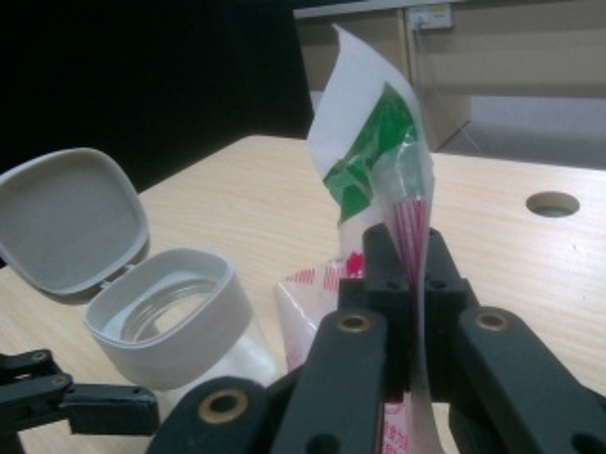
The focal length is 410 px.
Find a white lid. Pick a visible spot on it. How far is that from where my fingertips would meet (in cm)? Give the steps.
Where the fingertips would meet: at (391, 251), depth ≈ 11.2 cm
White lid: at (59, 214), depth ≈ 22.7 cm
Forward = object depth − fingertip depth = 22.7 − 11.2 = 11.5 cm
Right of the fingertips ≈ -17.5 cm
Down from the fingertips ≈ -1.3 cm
Straight-line distance = √(forward² + right² + down²) = √(11.5² + (-17.5)² + (-1.3)²) = 21.0 cm
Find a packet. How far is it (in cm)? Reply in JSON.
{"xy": [366, 142], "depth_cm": 12.6}
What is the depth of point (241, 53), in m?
1.059
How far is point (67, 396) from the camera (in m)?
0.177
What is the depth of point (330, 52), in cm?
190.2
